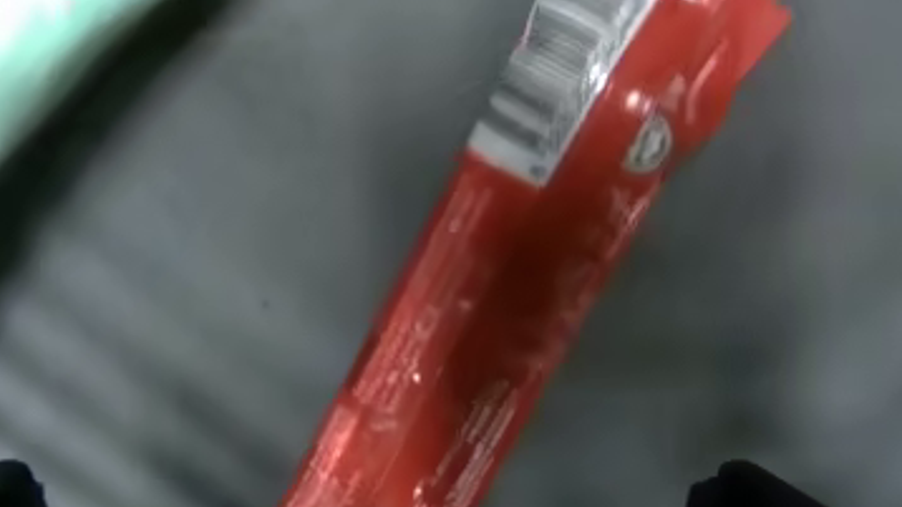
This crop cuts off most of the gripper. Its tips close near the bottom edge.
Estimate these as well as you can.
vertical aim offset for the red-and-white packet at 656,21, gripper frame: up 1.9 in
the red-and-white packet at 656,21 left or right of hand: right
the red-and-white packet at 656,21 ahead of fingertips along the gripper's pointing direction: 1.5 in
